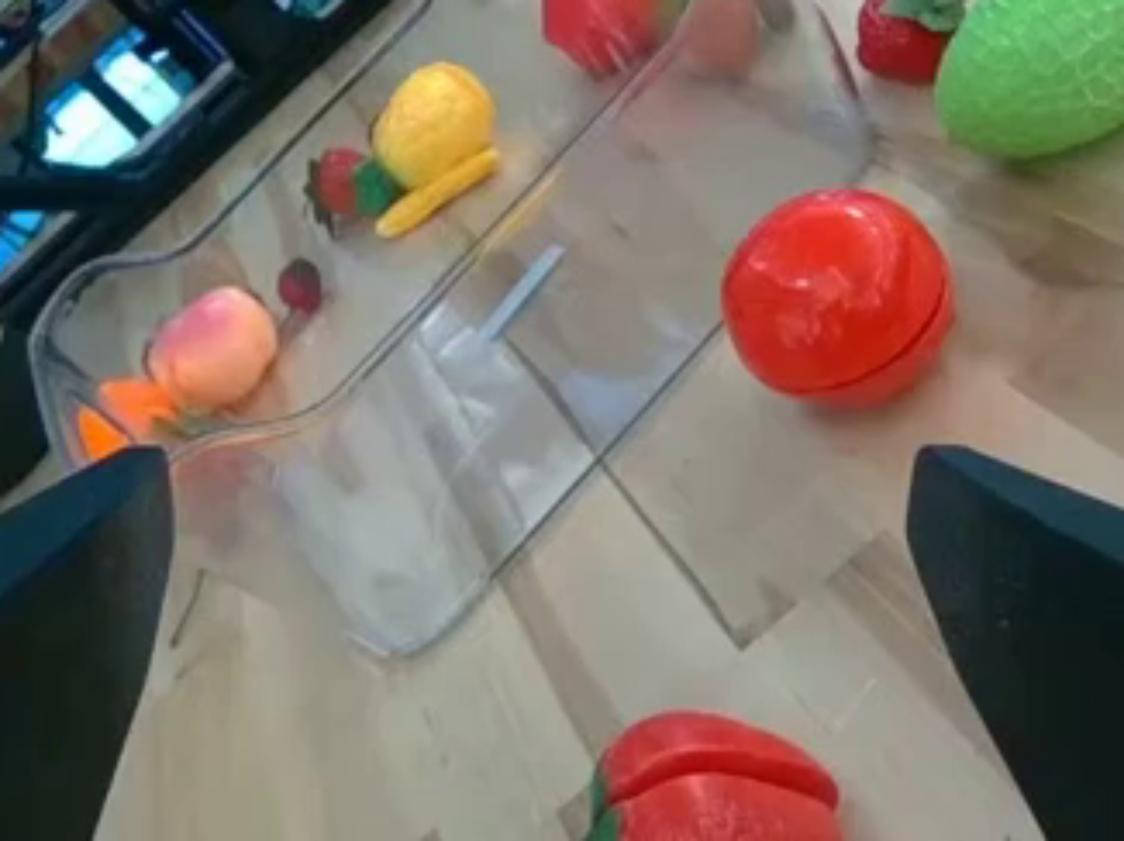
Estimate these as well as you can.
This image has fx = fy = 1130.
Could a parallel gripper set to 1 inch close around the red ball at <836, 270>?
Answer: No
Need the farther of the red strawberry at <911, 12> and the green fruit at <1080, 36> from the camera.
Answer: The red strawberry
